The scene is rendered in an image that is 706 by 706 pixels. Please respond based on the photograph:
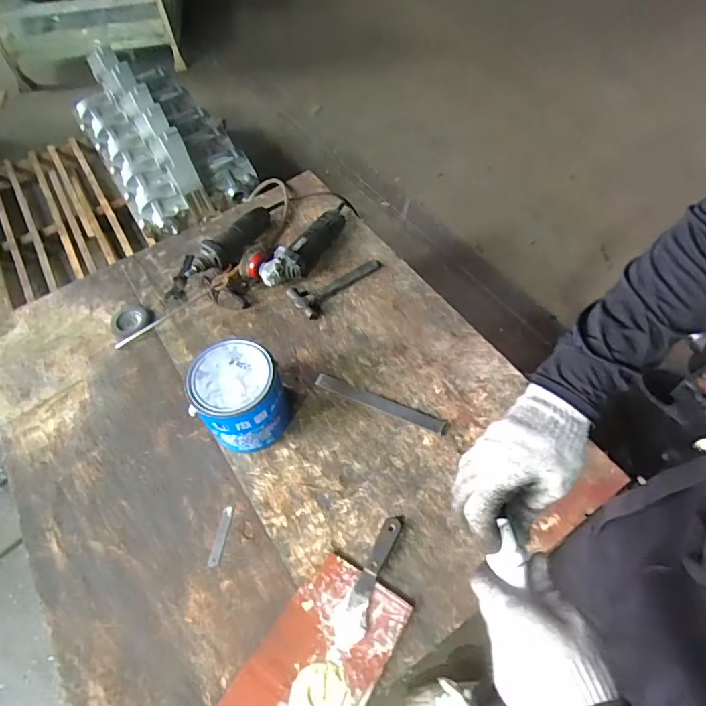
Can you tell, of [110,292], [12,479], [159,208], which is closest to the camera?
[12,479]

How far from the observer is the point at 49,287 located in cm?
180.6

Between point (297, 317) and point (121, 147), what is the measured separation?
1588mm

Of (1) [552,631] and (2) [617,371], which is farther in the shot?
(2) [617,371]

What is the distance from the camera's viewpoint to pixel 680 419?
0.945 meters

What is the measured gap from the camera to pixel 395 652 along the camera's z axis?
701 millimetres

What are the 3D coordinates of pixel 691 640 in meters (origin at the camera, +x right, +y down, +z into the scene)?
(0.307, 0.261, 0.425)

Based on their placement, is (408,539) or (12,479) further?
(12,479)

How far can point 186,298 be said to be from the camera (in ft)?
3.766

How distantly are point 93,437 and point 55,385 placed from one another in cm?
17.9

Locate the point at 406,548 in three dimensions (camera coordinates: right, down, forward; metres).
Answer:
(0.090, 0.327, 0.781)

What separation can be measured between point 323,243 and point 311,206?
180 millimetres

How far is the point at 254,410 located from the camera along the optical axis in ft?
2.547

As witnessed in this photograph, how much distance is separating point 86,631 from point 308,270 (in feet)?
2.665

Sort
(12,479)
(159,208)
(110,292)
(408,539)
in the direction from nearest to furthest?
(408,539) < (12,479) < (110,292) < (159,208)

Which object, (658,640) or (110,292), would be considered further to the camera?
(110,292)

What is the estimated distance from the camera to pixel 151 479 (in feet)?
2.875

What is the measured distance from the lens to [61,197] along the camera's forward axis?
2.154m

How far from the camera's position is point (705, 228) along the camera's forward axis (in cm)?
35.9

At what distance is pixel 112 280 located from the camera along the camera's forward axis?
118.8 cm

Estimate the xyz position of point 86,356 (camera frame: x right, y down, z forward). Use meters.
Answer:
(-0.602, 0.008, 1.058)

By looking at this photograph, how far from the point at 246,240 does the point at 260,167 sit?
1.542 m

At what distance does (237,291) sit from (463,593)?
2.596 ft
